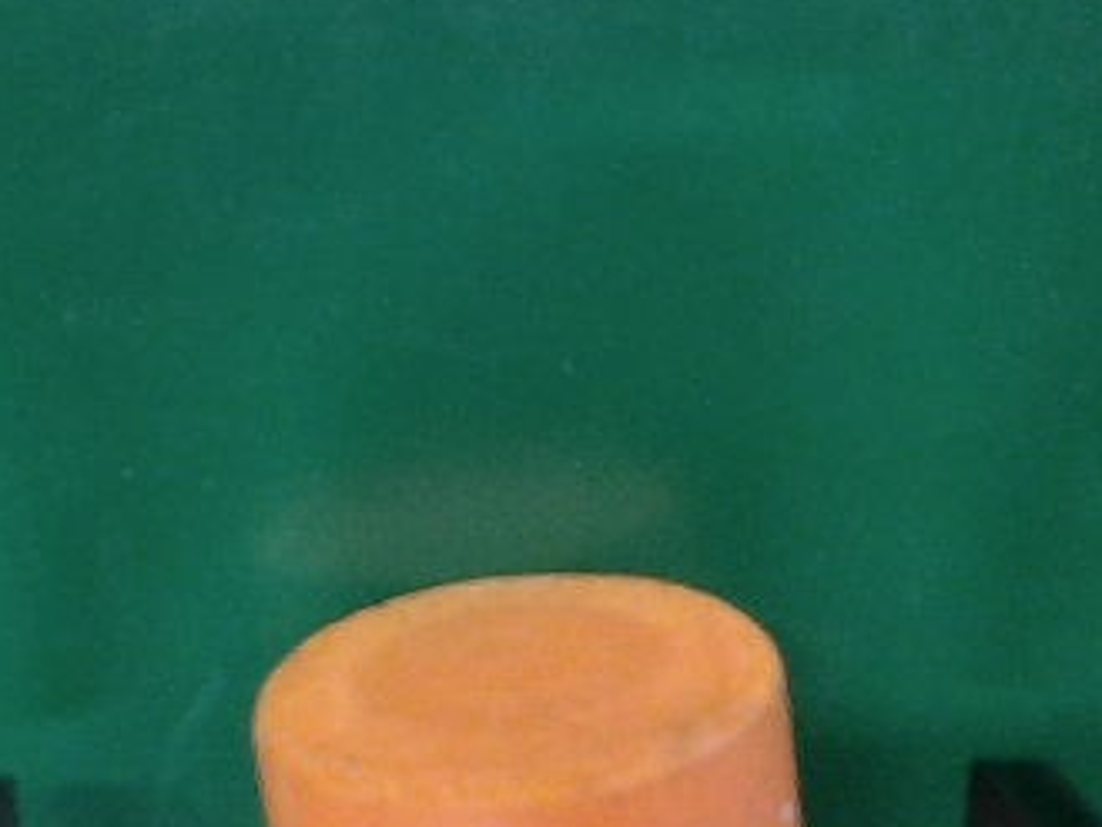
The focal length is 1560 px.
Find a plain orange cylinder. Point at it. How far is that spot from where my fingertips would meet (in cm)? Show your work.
Where the fingertips would meet: pixel (482, 805), depth ≈ 16.0 cm
Plain orange cylinder: pixel (530, 781), depth ≈ 12.0 cm
Ahead = object depth − fingertip depth = 12.0 − 16.0 = -4.0 cm
Right of the fingertips ≈ 0.1 cm
Down from the fingertips ≈ -1.6 cm
Distance = √(ahead² + right² + down²) = √((-4.0)² + 0.1² + (-1.6)²) = 4.3 cm
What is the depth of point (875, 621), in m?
0.153
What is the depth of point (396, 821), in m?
0.123
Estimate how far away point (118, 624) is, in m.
0.154
